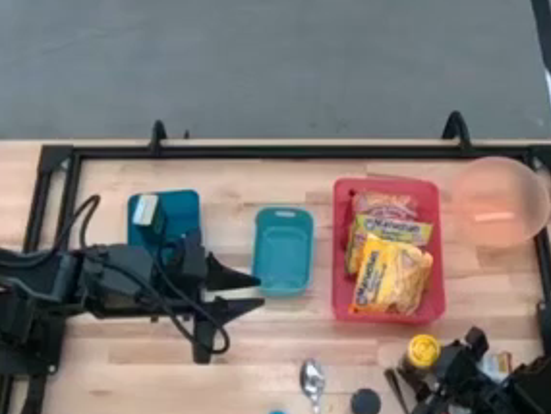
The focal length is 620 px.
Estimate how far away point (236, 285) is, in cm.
83.0
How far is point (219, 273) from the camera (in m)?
0.808
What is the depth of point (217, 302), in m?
0.762
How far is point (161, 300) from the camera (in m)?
0.760
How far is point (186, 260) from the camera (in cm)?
72.5
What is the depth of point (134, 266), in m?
0.688
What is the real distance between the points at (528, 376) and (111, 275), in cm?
53.7
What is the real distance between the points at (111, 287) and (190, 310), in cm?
13.2
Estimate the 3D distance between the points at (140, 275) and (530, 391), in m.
0.519
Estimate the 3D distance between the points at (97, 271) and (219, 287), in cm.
19.7
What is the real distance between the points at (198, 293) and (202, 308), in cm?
4.0
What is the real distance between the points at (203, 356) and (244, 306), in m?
0.088
